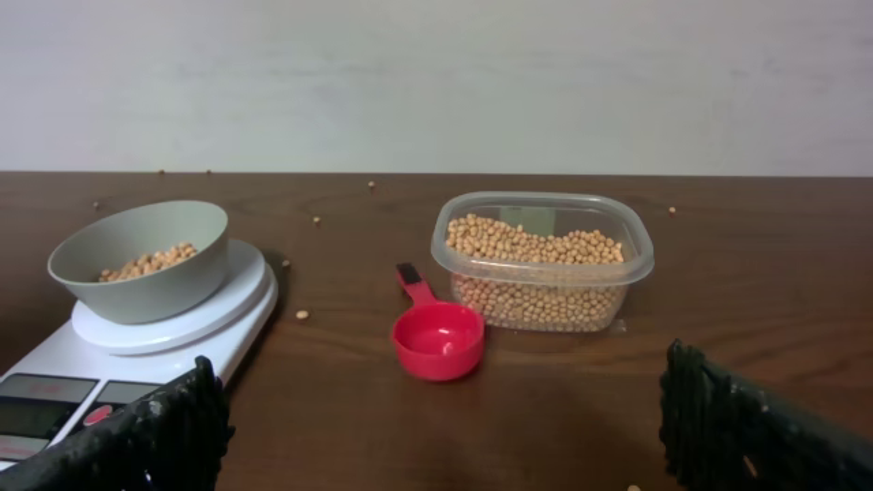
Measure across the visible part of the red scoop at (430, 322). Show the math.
Real size ≈ 6.2 cm
Edges: (397, 320), (483, 327)
Size in the image = √((483 − 397)² + (327 − 320)²) = 86 px
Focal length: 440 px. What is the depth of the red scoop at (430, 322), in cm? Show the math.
Distance = focal length × real size / size in the image = 440 × 6.2 / 86 = 31.7 cm
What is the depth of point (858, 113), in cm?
53.0
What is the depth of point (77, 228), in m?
0.531
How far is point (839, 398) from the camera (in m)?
0.280
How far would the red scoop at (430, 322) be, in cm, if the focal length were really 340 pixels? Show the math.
Distance = focal length × real size / size in the image = 340 × 6.2 / 86 = 24.5 cm
